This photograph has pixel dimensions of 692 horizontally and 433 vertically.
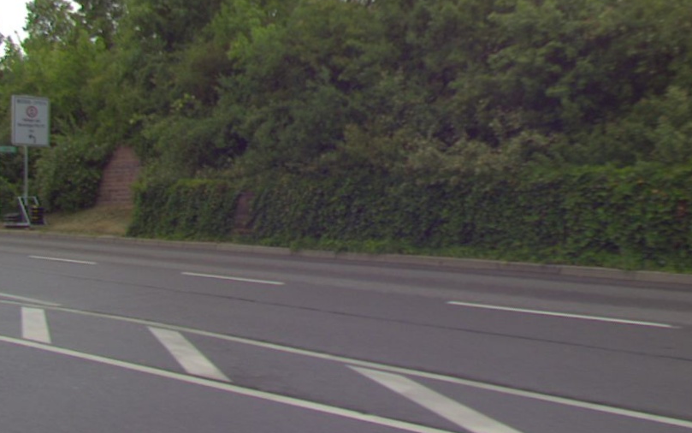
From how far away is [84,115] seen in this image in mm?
34157

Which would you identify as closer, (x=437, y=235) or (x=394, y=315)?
(x=394, y=315)

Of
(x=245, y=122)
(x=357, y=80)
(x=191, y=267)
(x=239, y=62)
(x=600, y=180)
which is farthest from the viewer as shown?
(x=239, y=62)

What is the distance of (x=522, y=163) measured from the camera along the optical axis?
15.0 metres

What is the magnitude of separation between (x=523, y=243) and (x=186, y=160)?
12954mm

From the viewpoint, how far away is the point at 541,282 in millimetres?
12592

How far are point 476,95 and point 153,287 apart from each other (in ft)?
23.0

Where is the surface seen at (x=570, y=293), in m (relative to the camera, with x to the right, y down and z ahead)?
(3.05, 1.00, 11.55)

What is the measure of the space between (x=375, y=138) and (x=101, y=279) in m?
6.28

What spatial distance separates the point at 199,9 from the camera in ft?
89.7

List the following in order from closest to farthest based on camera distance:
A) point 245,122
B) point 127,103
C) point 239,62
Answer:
point 245,122
point 239,62
point 127,103

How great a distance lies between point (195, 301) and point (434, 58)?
846 cm

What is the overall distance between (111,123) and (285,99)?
10.6 meters

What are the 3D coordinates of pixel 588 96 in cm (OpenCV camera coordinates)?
(431, -208, 1498)

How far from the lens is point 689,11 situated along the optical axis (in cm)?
1442

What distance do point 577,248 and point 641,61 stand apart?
3.50 metres

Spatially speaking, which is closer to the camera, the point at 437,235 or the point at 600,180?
the point at 600,180

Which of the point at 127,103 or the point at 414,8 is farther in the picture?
the point at 127,103

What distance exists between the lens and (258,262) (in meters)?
17.5

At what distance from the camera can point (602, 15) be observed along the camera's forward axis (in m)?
14.5

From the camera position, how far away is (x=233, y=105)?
22971 mm

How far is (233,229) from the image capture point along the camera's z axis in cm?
2053

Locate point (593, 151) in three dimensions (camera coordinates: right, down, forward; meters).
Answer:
(4.10, -1.05, 14.01)
